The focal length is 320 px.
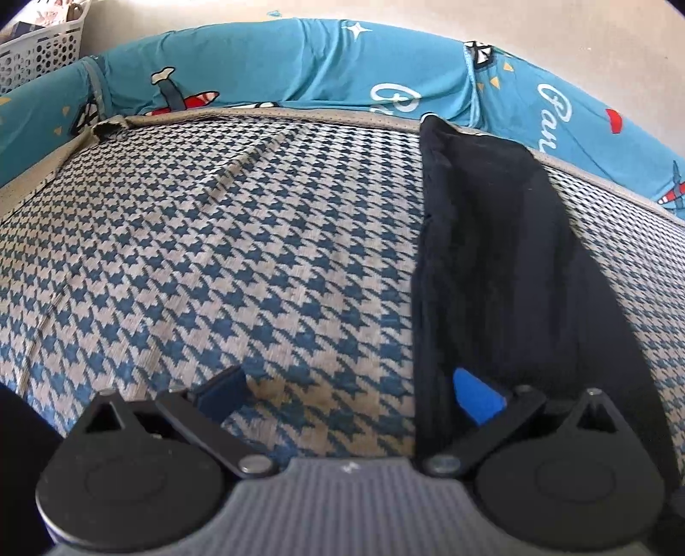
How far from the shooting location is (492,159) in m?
0.338

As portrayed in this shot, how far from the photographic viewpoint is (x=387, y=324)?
19.0 cm

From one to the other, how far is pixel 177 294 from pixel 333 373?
0.112 meters

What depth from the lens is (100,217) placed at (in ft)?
0.755

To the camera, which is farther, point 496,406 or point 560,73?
point 560,73

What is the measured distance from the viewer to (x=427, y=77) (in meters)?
0.411

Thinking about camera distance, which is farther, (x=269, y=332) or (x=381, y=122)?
(x=381, y=122)

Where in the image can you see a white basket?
[39, 51]

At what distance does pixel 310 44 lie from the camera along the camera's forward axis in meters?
0.384

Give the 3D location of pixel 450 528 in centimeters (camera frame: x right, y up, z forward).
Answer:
(1.8, -4.3, 4.4)

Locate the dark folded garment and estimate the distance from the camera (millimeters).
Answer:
(492, 257), 238 millimeters

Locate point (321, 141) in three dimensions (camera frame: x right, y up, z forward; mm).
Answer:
(-36, 191, 367)

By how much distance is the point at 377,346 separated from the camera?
179 mm

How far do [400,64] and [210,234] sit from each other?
0.407 m

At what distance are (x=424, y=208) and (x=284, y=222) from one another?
0.412 ft

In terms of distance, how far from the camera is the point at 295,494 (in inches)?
2.09

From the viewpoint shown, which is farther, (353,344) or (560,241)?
(560,241)

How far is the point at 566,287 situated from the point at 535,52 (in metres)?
0.549

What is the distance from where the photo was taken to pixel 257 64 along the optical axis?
0.399 meters

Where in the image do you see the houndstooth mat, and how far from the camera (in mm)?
(257, 257), 218 mm
